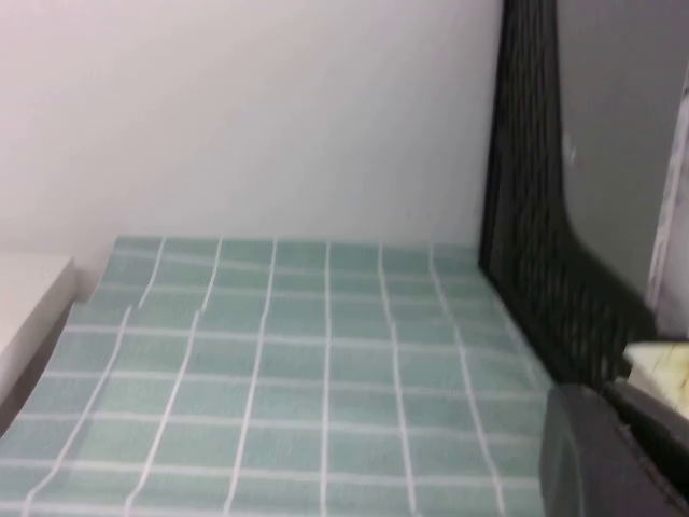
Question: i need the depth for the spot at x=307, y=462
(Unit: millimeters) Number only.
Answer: 377

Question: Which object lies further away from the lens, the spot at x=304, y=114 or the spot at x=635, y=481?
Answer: spot at x=304, y=114

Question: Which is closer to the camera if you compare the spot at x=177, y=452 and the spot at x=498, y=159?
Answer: spot at x=177, y=452

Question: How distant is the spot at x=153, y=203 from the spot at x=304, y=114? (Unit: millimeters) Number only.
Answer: 156

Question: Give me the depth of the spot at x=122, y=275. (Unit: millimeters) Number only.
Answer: 543

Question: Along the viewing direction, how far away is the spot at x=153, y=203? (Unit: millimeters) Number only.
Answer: 584

